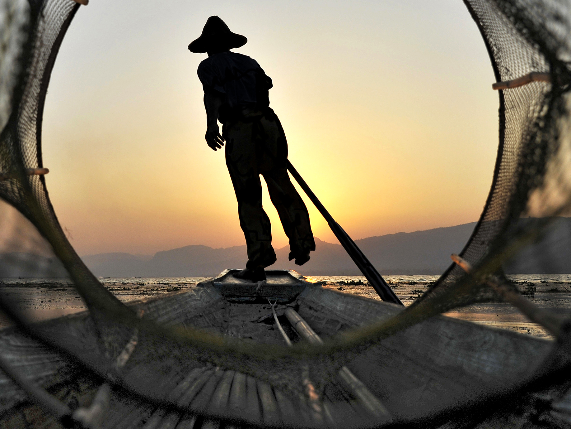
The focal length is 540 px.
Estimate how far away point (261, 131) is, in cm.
341.0
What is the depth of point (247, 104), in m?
3.384
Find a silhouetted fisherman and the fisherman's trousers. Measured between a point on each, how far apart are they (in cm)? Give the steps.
Silhouetted fisherman: at (250, 146), depth ≈ 338.7 cm
Fisherman's trousers: at (271, 163), depth ≈ 349.7 cm
Difference in the image plane ≈ 17.2 cm
Depth difference = 349.7 − 338.7 = 11.0 cm
Total distance = √(difference in the image plane² + depth difference²) = √(17.2² + 11.0²) = 20.4 cm
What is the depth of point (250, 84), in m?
3.415
